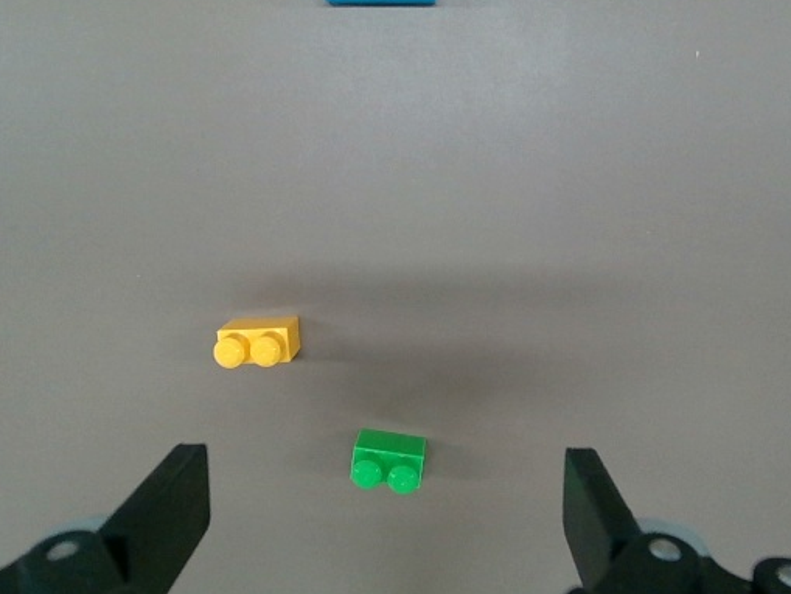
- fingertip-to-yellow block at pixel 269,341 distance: 0.36 m
